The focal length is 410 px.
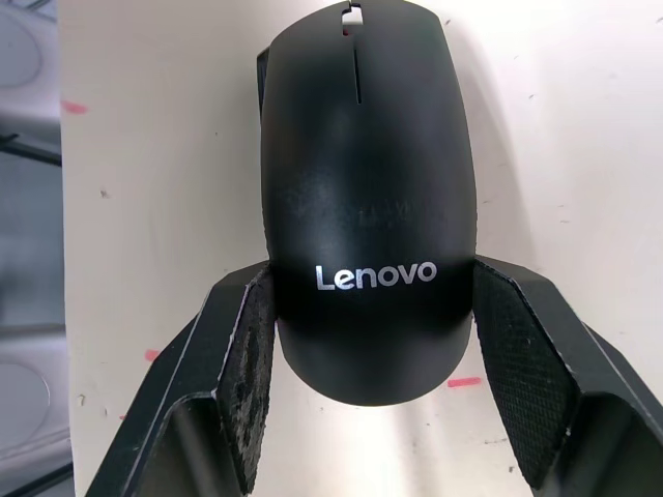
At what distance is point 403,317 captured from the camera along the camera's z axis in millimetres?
86

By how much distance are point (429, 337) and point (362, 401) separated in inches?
0.86

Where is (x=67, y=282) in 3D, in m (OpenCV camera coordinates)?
(-0.094, 0.013, 0.143)

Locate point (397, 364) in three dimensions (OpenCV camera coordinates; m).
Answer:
(0.014, 0.026, 0.089)

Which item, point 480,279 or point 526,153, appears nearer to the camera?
point 480,279

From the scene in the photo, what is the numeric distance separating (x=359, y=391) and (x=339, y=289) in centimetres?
2.5

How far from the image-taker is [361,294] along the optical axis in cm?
8.5

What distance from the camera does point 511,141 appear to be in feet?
0.478

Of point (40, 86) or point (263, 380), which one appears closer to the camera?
point (263, 380)

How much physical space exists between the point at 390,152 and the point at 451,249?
0.082 ft

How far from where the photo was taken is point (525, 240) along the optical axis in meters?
0.142

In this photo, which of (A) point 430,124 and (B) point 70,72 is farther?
(B) point 70,72

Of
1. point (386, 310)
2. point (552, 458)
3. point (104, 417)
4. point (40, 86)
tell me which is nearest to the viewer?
point (552, 458)

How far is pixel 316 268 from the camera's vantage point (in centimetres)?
8.8

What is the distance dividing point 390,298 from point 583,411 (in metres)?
0.039

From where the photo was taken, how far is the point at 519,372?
2.75 inches

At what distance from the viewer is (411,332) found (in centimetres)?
8.7

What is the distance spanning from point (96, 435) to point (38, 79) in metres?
0.279

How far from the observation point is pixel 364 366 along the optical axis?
3.49 inches

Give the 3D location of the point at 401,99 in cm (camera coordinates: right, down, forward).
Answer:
(1.6, -3.3, 9.2)

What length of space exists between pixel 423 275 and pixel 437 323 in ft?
0.039

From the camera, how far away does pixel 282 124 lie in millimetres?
97

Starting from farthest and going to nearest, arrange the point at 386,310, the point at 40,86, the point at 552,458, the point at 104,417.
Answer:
the point at 40,86, the point at 104,417, the point at 386,310, the point at 552,458
